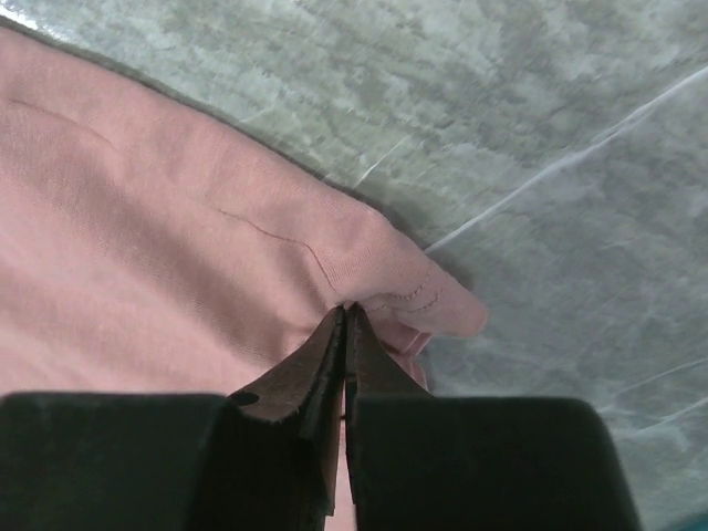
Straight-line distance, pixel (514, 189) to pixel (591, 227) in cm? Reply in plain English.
Measured point to point, pixel (514, 189) and pixel (591, 227) are 2.8 cm apart.
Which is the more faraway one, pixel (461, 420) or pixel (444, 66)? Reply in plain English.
In this photo, of pixel (461, 420) and pixel (444, 66), the more distant one is pixel (444, 66).
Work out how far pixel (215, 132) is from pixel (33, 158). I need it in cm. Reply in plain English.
The direct distance between pixel (215, 132) and pixel (33, 158) works out to 5.5 cm.
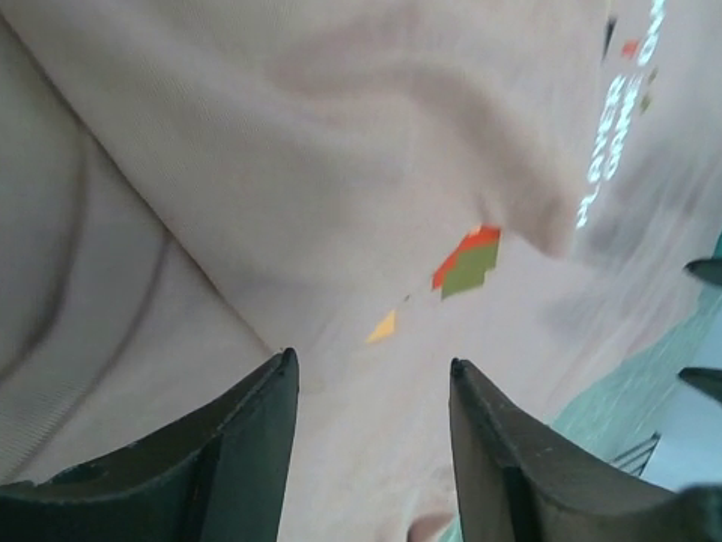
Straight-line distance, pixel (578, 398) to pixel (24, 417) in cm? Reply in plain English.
Measured point to point, pixel (578, 398) and pixel (24, 417) are 41.2 cm apart.
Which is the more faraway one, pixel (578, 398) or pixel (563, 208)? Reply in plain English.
In this photo, of pixel (578, 398) and pixel (563, 208), the more distant one is pixel (578, 398).
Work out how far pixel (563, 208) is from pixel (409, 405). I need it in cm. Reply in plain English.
The direct distance between pixel (563, 208) and pixel (409, 405) works out to 12.1 cm.
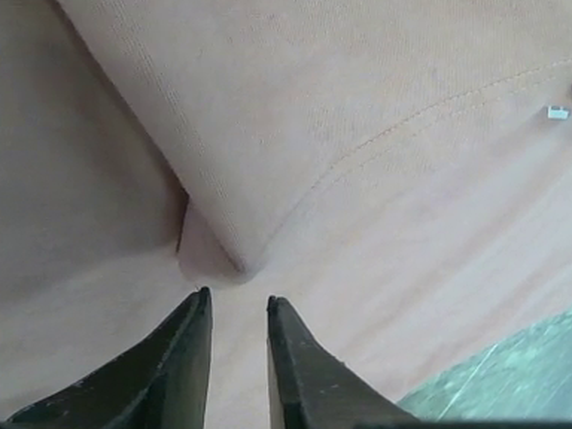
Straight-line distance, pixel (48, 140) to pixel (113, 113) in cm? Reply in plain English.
Measured point to point, pixel (48, 140) and pixel (113, 113) are 1.7 cm apart.
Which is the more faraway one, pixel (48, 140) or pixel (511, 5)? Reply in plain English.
In this photo, of pixel (48, 140) and pixel (511, 5), the more distant one is pixel (511, 5).
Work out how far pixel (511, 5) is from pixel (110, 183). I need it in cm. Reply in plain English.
The direct distance between pixel (511, 5) and pixel (110, 183) works out to 12.7 cm.
